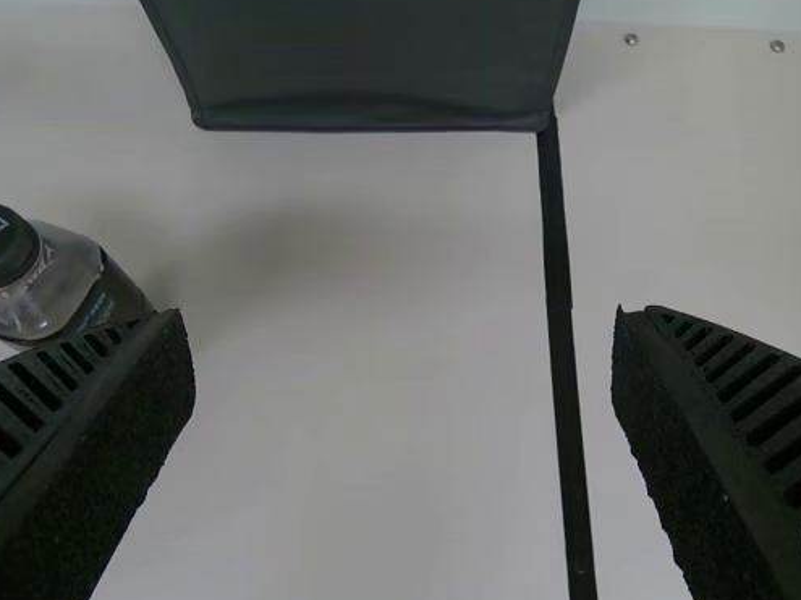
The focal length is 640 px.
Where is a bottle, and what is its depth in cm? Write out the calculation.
Location: (38, 282)
Opposite edges: (16, 345), (60, 228)
Apparent size = sqrt((60 - 16)^2 + (345 - 228)^2) = 125 px
Actual size: about 6.4 cm
Depth = focal length * actual size / apparent size = 640 * 6.4 / 125 = 32.8 cm
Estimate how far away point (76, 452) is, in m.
0.078
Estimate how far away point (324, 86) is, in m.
0.482
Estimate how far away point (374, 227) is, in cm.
49.3
